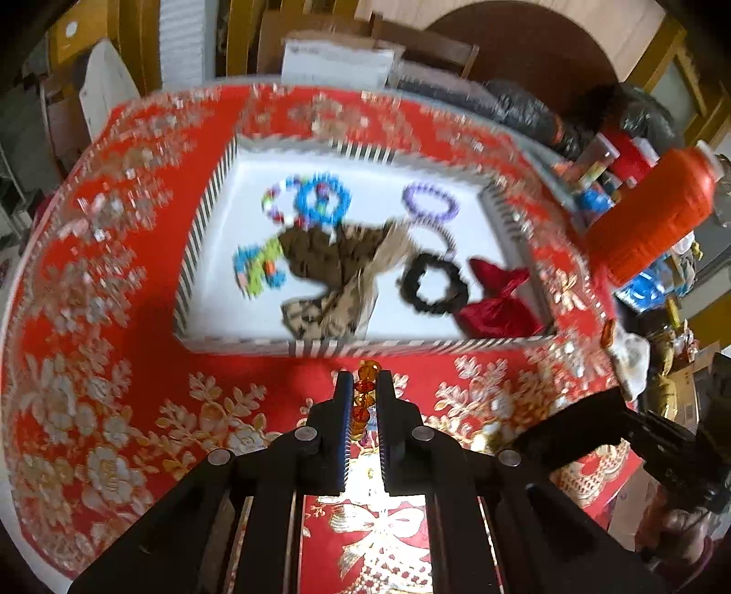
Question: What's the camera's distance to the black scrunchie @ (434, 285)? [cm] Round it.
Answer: Estimated at 26 centimeters.

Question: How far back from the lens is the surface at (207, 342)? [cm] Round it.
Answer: It's about 16 centimeters away.

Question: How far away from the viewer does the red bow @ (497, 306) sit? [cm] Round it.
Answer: Roughly 25 centimeters.

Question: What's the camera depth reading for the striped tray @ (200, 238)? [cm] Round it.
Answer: The camera is 19 centimeters from the striped tray @ (200, 238).

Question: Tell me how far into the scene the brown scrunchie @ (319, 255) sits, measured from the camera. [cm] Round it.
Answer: I'd estimate 22 centimeters.

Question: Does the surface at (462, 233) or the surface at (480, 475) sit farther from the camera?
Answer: The surface at (462, 233) is more distant.

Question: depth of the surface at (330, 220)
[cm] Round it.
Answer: I'd estimate 25 centimeters.

